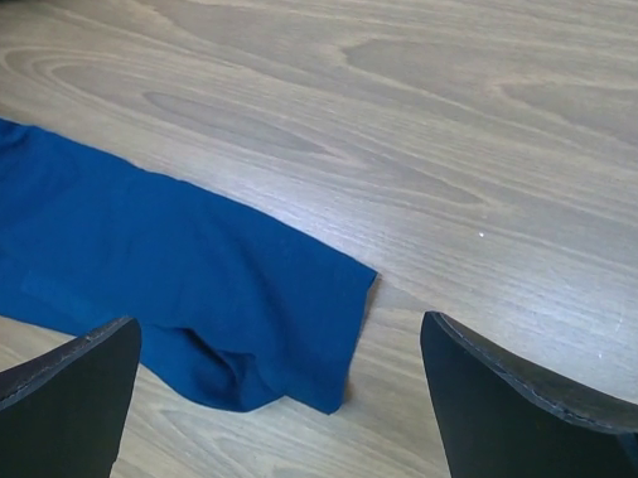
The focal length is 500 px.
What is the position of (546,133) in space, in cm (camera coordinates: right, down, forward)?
(13.6, -6.3, 30.7)

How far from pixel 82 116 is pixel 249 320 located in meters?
0.224

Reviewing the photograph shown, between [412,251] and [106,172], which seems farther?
[106,172]

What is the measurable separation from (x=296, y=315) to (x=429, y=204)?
109 millimetres

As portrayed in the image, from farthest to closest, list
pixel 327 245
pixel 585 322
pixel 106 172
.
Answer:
pixel 106 172 > pixel 327 245 > pixel 585 322

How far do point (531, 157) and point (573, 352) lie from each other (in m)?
0.117

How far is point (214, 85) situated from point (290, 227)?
0.415 feet

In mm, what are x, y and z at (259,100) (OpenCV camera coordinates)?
(-43, -99, 359)

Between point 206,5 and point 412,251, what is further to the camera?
point 206,5

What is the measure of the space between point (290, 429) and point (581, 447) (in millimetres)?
273

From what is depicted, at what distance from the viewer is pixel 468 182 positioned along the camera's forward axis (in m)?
0.314

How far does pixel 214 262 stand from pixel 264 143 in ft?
0.299

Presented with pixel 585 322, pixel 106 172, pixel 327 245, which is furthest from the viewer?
pixel 106 172

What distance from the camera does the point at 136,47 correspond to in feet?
1.290

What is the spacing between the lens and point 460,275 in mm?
305

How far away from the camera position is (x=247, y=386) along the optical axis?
12.44 inches

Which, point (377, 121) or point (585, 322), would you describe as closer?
point (585, 322)

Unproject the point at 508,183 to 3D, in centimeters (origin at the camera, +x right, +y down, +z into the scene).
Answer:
(11.4, -3.3, 30.7)

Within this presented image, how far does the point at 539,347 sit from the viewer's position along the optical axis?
28.8 centimetres

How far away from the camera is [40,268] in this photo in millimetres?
374

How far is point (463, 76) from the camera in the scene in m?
0.325

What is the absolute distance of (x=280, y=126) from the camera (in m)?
0.352

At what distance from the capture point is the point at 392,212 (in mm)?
322
